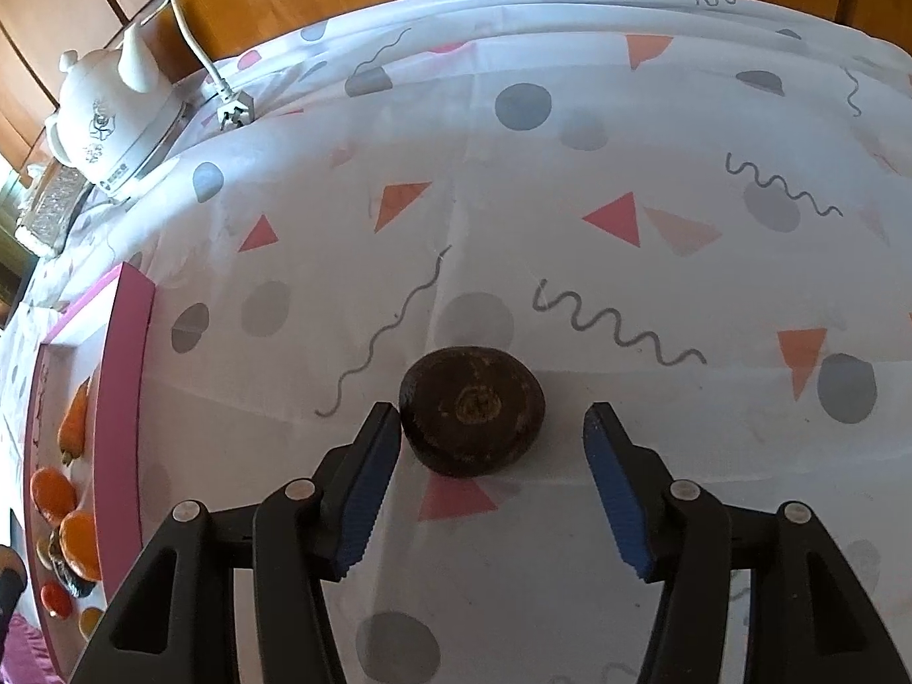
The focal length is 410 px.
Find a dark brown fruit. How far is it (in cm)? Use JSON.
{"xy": [472, 405], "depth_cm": 11.7}
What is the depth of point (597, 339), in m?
0.143
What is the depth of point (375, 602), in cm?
10.7
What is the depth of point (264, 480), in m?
0.134
